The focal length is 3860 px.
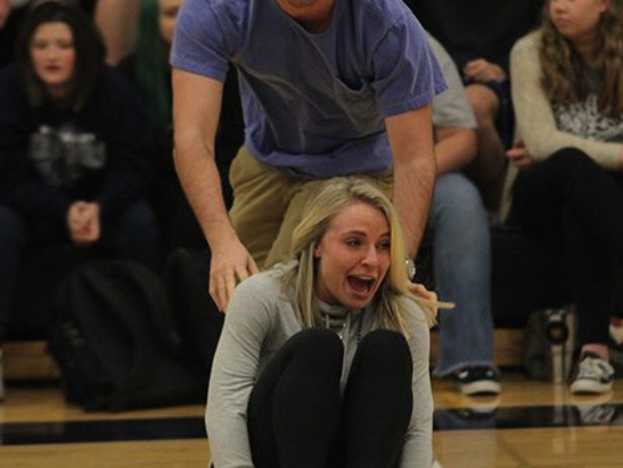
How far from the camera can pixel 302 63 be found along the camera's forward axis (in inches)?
305

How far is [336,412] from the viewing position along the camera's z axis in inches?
277

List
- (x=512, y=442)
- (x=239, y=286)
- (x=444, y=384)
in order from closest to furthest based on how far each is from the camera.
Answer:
(x=239, y=286), (x=512, y=442), (x=444, y=384)

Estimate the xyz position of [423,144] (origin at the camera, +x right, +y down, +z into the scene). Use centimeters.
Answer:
(22, -18, 774)

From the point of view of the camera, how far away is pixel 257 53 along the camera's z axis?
7.73 m

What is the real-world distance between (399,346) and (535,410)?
3.99 meters

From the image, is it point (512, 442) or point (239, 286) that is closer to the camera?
point (239, 286)

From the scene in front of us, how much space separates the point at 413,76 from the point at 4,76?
4.69 m

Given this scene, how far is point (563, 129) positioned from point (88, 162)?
1.50 metres

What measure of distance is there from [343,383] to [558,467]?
7.63 feet

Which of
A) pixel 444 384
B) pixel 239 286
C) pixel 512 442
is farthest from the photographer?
pixel 444 384

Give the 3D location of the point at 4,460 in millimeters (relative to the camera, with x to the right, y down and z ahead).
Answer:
(-789, 582, 9917)

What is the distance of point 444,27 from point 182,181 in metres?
5.44

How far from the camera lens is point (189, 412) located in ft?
37.0

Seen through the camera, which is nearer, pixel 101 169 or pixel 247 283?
pixel 247 283

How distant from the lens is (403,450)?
7.16 meters

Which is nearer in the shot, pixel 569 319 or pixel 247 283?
pixel 247 283

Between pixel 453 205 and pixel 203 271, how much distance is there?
0.88m

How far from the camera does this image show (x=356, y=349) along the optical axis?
7174 millimetres

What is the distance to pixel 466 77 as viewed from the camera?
12785mm

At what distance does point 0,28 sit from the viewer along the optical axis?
13.4 meters

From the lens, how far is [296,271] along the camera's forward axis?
7231mm

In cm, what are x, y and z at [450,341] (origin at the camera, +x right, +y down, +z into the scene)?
(42, 32, 1168)
